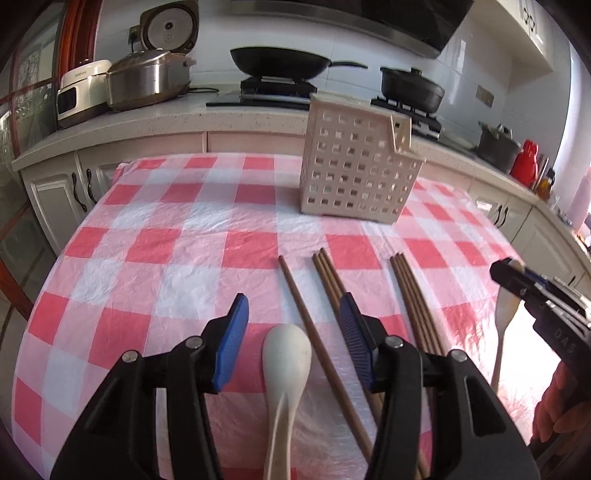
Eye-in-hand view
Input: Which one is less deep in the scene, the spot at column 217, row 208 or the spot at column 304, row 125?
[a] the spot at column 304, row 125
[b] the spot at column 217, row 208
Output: [b]
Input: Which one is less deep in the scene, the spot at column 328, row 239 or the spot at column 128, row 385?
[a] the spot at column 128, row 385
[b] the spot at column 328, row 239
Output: [a]
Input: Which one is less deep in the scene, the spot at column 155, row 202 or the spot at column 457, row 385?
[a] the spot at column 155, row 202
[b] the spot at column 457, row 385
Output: [b]
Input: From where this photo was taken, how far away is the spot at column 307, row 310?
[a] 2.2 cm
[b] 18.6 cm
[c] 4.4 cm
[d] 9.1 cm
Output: [b]
